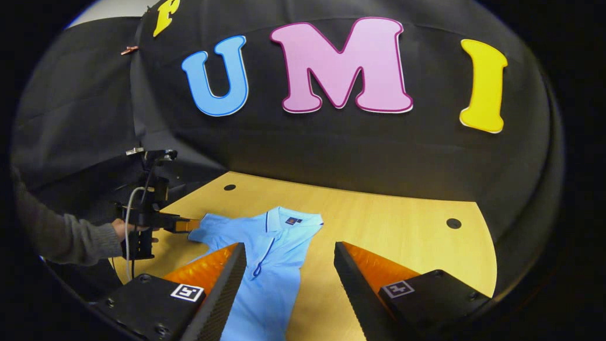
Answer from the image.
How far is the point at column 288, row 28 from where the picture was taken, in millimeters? 374 mm
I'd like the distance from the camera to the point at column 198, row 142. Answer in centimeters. 74.0 cm
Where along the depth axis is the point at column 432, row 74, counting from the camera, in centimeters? 32.4 cm
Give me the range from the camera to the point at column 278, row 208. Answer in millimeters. 569 mm
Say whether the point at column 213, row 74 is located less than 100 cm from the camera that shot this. yes
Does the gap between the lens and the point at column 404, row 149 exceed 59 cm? no
